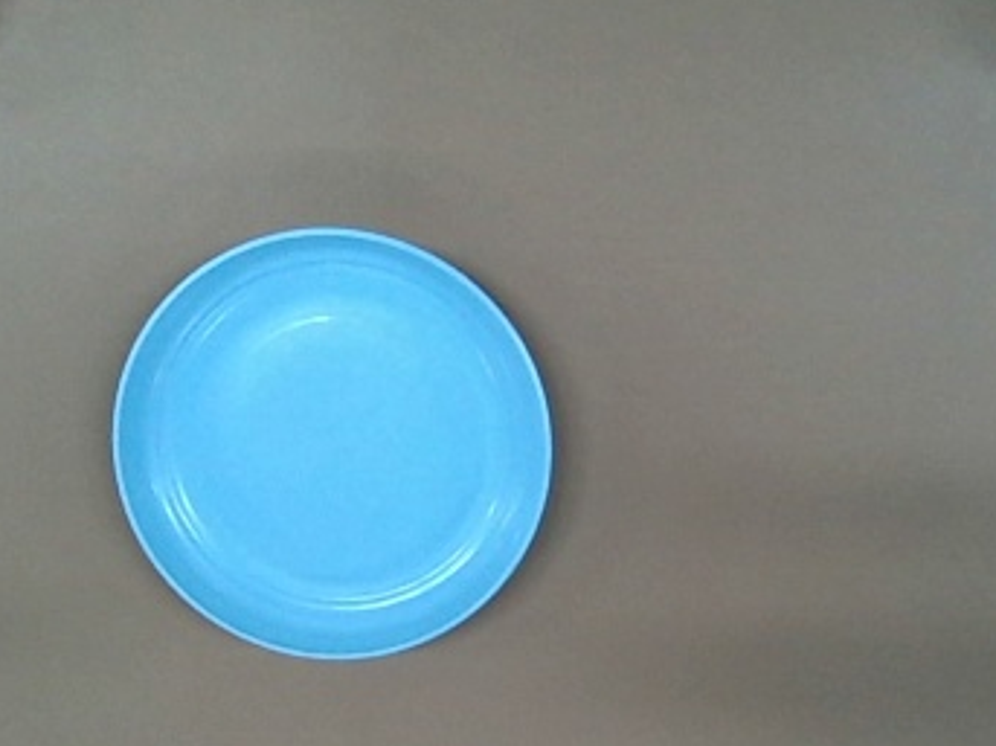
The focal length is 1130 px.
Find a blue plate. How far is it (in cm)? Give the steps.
Position in the image: (335, 413)
Edge pixels: (114, 444), (550, 444)
Size in pixels = 550 - 114 = 436 px
True size ≈ 19.9 cm
Depth = focal length · true size / size in pixels = 1130 · 19.9 / 436 = 51.6 cm
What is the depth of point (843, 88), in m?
0.496
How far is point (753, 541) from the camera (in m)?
0.538
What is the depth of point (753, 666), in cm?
55.1
